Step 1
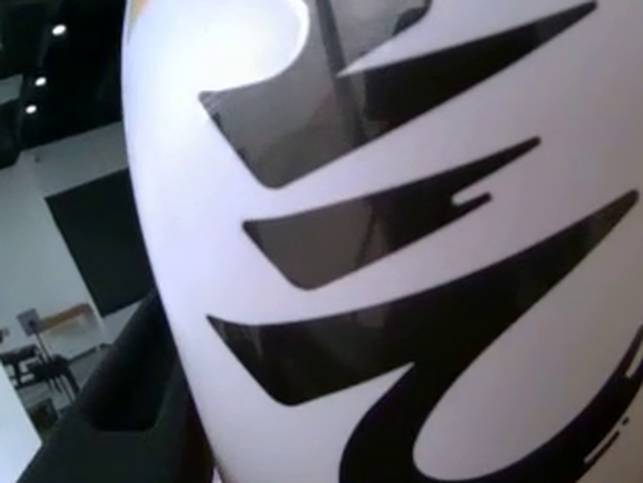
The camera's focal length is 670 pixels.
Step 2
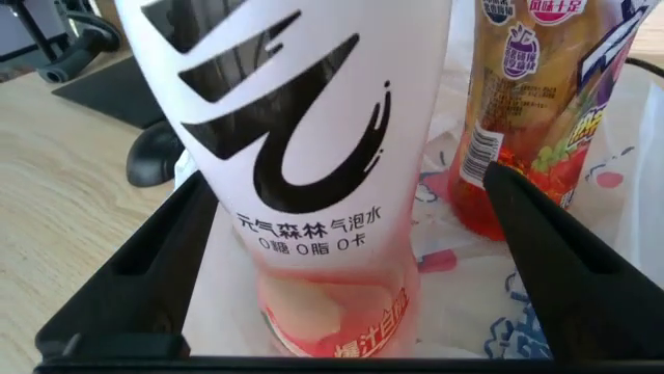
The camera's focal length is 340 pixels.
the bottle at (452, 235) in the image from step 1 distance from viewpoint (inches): 2
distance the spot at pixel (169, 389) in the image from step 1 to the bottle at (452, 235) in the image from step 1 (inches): 2
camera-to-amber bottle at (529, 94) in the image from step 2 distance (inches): 6
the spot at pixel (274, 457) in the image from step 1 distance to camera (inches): 3
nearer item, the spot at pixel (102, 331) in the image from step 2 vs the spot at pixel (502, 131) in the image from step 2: spot at pixel (102, 331) in the image from step 2
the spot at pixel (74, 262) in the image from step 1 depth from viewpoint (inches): 195
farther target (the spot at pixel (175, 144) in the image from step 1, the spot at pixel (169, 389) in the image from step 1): spot at pixel (169, 389) in the image from step 1
